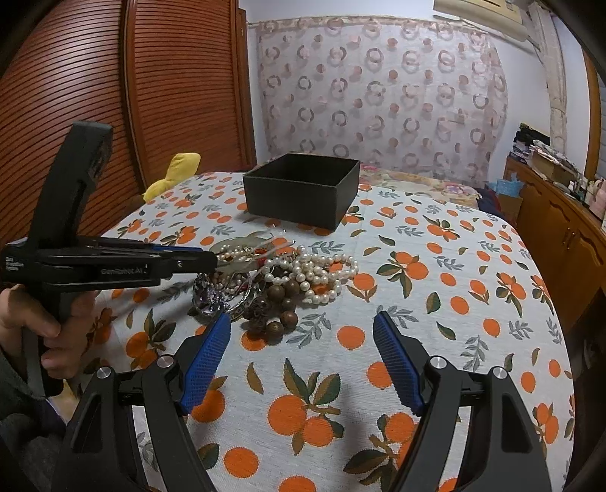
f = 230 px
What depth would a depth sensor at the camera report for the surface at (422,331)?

0.161 metres

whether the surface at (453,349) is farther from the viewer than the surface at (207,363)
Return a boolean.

true

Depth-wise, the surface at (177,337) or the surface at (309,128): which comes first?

the surface at (177,337)

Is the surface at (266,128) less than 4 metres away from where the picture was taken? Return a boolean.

true

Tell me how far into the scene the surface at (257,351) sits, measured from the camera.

0.158 metres

